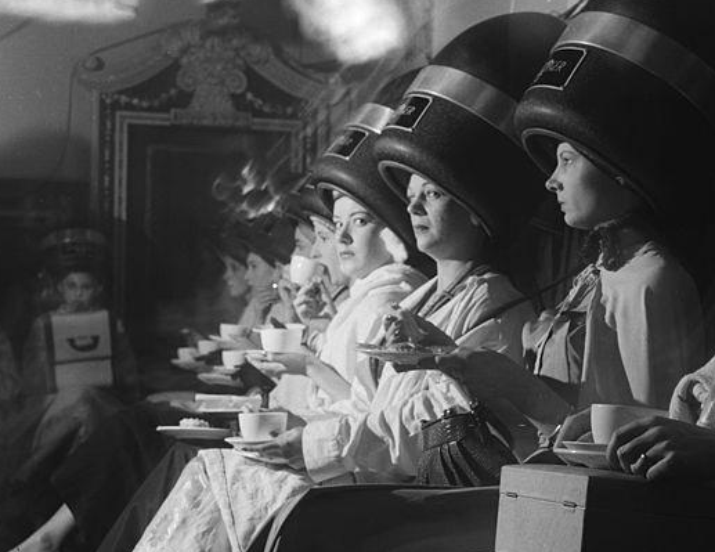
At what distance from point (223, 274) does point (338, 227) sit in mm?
1429

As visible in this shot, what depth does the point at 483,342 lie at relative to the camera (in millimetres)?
2762

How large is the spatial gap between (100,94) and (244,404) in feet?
5.11

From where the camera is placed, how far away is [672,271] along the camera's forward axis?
7.51 ft

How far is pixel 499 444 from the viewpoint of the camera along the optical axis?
7.88 ft

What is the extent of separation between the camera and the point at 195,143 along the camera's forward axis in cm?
501

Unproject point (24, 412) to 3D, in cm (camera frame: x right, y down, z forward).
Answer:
(-123, 51, 529)

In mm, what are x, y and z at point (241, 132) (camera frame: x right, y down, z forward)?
(-392, -484, 4896)

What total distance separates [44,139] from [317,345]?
1.53 m

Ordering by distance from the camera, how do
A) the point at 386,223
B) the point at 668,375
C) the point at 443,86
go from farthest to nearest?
the point at 386,223 > the point at 443,86 > the point at 668,375

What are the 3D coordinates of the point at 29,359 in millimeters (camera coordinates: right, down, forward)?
(-1218, 311, 5346)

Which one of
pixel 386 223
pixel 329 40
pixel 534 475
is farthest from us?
pixel 329 40

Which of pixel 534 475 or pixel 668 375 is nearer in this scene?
pixel 534 475

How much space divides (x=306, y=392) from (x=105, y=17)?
6.06ft

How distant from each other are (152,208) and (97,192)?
0.65 ft

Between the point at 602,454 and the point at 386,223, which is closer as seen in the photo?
the point at 602,454

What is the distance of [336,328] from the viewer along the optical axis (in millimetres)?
3530

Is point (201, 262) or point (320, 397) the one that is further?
point (201, 262)

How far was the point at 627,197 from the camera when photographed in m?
2.35

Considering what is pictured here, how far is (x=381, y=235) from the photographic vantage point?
3.48 metres

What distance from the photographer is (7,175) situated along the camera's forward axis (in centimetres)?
504

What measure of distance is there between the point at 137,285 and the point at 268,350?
1701 millimetres

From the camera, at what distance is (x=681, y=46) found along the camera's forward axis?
88.1 inches
